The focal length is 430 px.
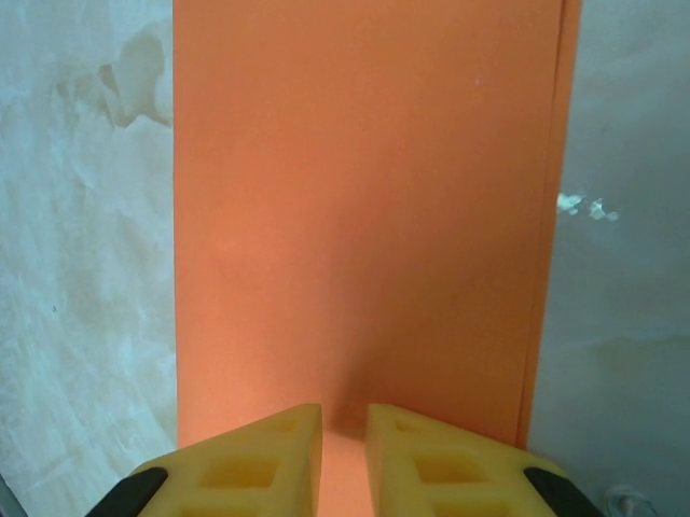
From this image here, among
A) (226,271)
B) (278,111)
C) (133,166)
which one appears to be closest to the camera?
(278,111)

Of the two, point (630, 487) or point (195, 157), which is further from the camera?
point (195, 157)

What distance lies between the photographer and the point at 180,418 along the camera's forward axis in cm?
14.4

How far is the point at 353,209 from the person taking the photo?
88 mm

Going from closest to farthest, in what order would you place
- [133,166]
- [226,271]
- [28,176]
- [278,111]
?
[278,111]
[226,271]
[133,166]
[28,176]

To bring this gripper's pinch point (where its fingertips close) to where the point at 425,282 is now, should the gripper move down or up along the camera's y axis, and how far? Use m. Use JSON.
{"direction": "up", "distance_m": 0.032}

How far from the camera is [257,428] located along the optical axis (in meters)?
0.08

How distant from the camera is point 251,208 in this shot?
0.11 metres

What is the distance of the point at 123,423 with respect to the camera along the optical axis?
0.17 meters

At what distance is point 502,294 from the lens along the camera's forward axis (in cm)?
7.3

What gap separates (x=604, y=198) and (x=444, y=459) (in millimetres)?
48

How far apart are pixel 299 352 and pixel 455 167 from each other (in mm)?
58

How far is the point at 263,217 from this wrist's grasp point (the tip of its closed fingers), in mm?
52

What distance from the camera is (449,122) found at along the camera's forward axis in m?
0.07

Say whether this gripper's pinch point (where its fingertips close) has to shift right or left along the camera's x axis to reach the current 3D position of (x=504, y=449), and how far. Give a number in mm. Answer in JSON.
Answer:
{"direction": "right", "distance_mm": 25}

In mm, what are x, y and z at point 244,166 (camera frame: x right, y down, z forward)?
(-25, -24, 107)

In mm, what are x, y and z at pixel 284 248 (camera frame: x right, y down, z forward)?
(-15, -4, 102)

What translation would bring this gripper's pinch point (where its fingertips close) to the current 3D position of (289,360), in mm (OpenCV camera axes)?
(-15, -11, 13)

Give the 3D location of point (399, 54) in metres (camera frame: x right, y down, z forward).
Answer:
(0.010, -0.038, 0.077)

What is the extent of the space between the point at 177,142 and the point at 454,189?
85 mm

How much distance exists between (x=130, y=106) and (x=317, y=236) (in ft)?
0.28

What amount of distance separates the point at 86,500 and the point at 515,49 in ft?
0.87

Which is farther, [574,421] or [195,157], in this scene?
[195,157]

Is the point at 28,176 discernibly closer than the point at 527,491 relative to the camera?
No

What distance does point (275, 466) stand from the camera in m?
0.07

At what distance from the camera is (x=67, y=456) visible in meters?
0.22

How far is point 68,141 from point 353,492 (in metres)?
0.16
